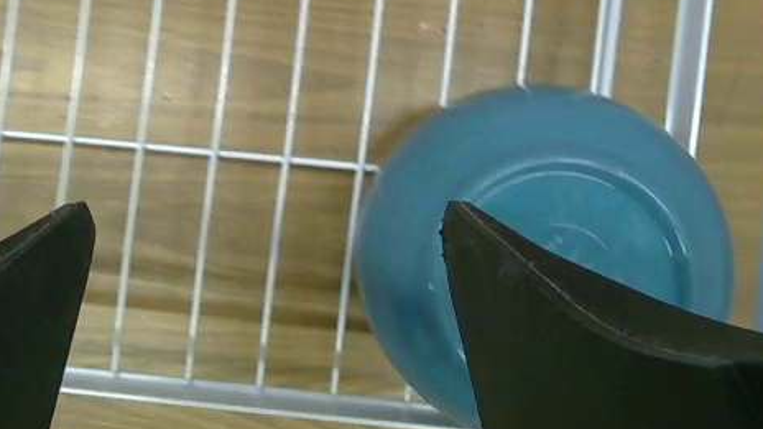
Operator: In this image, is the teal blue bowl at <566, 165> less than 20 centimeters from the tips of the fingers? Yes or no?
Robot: yes
